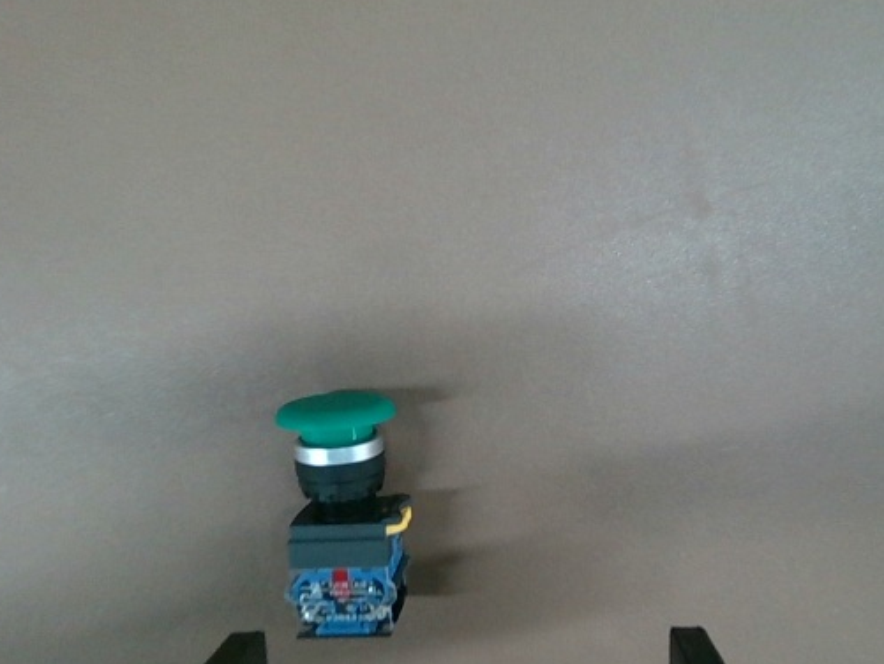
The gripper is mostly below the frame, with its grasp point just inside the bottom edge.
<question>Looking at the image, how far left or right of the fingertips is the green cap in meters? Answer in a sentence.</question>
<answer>The left/right gap between the gripper fingers and the green cap measures 0.047 meters left.</answer>
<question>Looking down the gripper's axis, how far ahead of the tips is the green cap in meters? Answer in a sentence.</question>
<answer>The remaining forward travel before the fingers are even with the green cap is 0.059 meters.</answer>
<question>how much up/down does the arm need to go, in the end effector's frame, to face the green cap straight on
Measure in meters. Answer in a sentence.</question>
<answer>According to the wrist camera, the green cap sits relative to the claw's center line at 0.044 meters up.</answer>
